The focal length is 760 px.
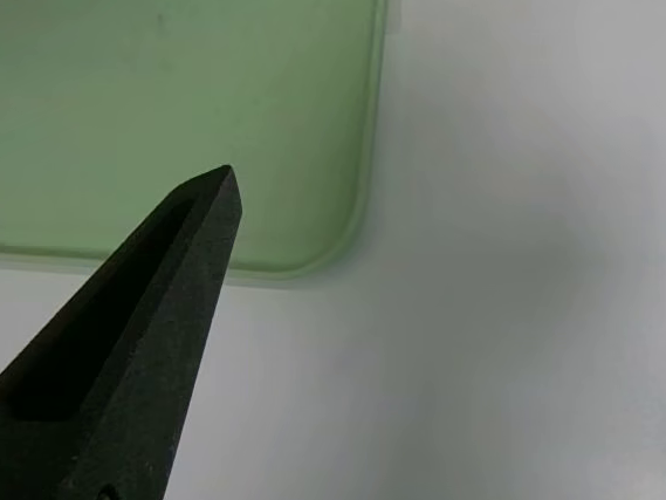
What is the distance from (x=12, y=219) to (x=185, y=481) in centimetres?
14.3

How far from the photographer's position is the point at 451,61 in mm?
311

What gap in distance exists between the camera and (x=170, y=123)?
0.348 meters

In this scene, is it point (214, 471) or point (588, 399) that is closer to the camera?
point (588, 399)

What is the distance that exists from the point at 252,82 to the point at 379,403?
5.82 inches

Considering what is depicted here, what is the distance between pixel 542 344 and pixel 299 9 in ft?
0.584

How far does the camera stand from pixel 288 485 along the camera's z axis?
0.308 meters

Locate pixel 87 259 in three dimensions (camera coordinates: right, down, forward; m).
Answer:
(-0.104, 0.004, 0.351)

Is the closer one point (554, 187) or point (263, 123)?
point (554, 187)

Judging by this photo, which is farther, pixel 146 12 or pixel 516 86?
pixel 146 12

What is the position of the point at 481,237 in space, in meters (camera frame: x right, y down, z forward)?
(0.059, -0.005, 0.296)

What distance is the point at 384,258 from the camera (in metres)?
0.308

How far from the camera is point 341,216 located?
316 millimetres

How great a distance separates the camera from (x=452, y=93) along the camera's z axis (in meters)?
0.309

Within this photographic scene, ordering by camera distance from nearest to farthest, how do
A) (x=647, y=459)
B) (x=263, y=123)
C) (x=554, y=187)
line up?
(x=647, y=459) < (x=554, y=187) < (x=263, y=123)

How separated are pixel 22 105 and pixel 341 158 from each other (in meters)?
0.158

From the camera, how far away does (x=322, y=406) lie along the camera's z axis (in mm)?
308

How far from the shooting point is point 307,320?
315mm

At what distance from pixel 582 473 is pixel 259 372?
13.3cm

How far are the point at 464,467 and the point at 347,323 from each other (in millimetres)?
72

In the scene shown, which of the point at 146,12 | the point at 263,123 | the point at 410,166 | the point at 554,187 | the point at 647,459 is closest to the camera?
the point at 647,459

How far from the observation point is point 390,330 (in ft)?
0.994

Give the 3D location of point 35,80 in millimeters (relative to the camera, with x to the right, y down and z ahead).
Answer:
(-135, -79, 375)
